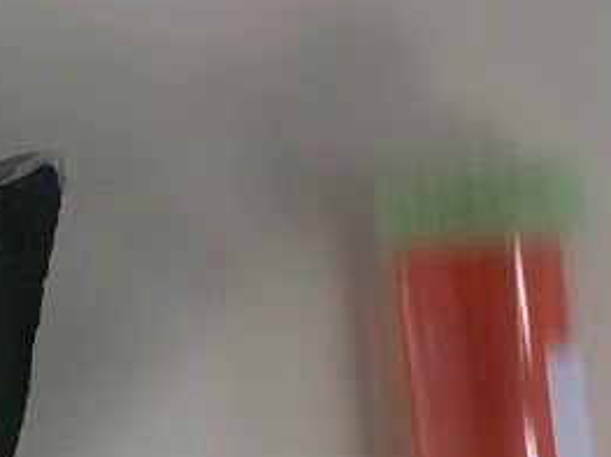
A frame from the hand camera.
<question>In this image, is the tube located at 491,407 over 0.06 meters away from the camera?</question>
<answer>yes</answer>
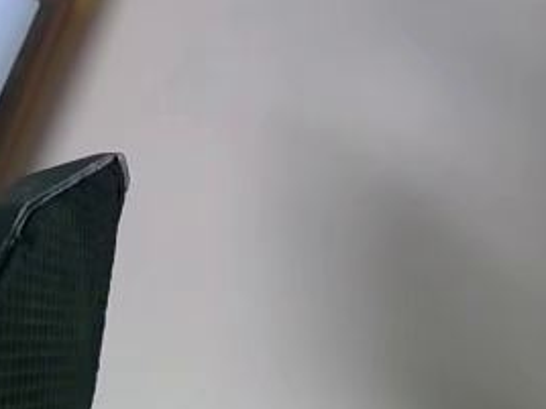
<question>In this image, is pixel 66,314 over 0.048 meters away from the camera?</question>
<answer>yes</answer>
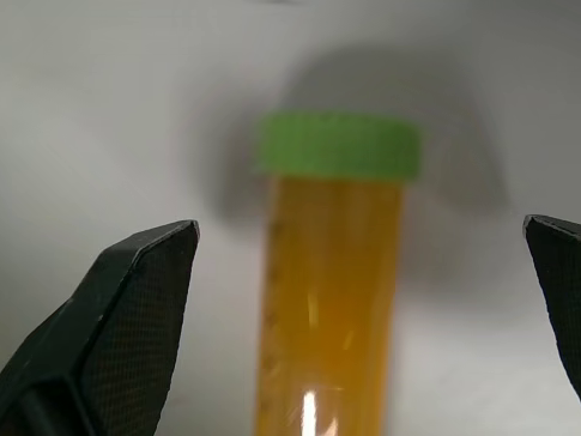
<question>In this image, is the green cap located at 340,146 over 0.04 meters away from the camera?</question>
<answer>yes</answer>
